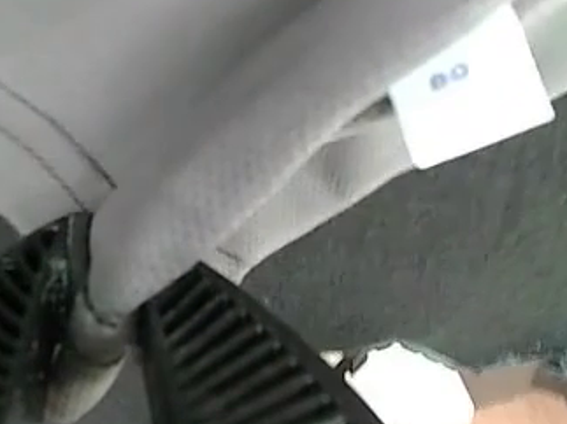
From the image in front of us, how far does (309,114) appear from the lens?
0.450 ft

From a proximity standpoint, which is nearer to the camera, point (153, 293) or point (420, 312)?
point (153, 293)

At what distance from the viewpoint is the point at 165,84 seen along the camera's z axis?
14.1 centimetres

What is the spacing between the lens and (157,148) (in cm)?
14.4

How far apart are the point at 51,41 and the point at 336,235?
0.083 meters

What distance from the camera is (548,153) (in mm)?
181

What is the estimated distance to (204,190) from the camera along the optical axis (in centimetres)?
13.6

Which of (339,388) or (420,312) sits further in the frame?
(420,312)

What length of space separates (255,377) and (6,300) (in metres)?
0.041

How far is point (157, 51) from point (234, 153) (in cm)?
2.3

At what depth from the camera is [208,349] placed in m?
0.116

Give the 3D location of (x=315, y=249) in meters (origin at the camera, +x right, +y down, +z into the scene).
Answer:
(0.007, 0.009, 0.190)

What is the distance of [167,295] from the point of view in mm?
129

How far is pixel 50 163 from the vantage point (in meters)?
0.144

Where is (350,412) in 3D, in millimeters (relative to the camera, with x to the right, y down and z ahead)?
(8, 25, 106)

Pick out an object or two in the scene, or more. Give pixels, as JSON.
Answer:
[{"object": "white tag", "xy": [469, 81]}]
